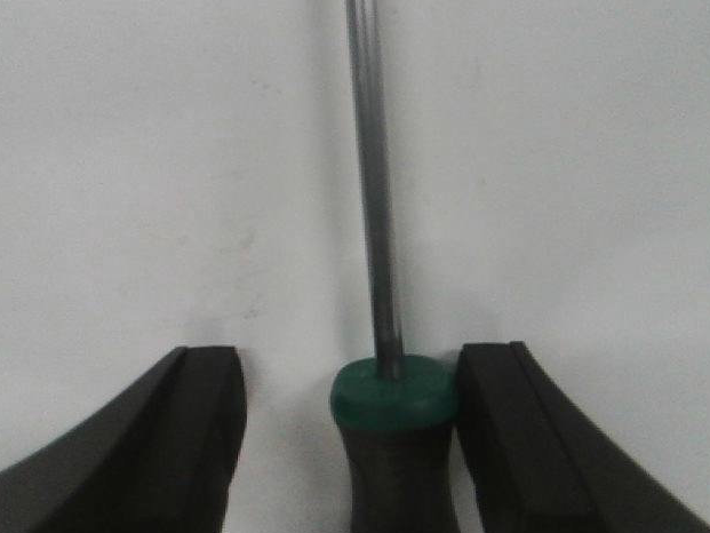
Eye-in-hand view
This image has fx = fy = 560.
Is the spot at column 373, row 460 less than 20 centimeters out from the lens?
yes

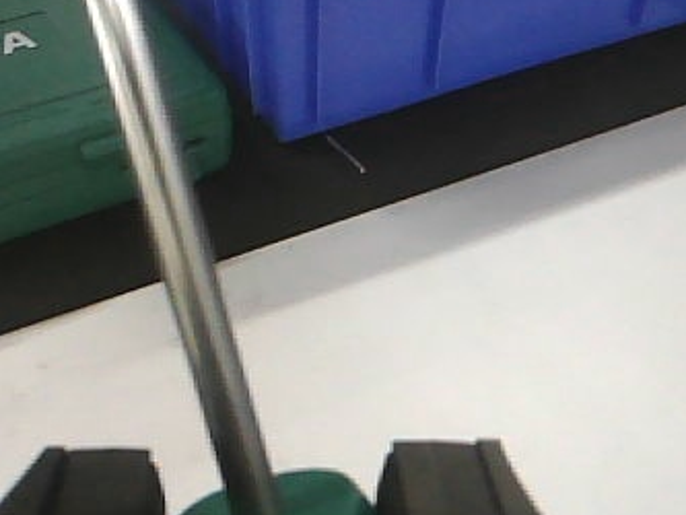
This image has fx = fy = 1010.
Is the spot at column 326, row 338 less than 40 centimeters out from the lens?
no

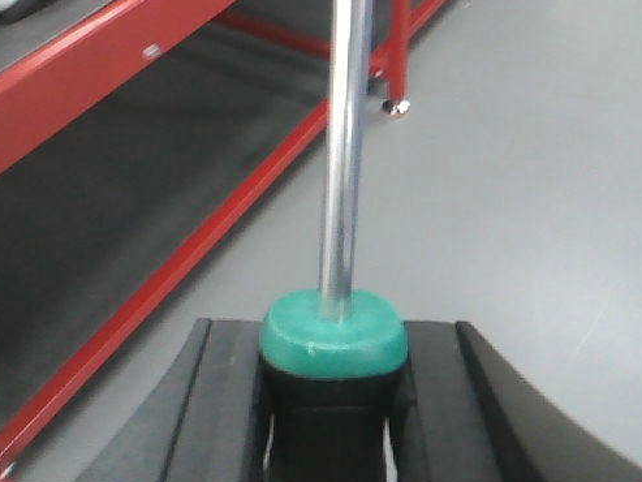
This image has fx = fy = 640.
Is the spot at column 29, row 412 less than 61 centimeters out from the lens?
no

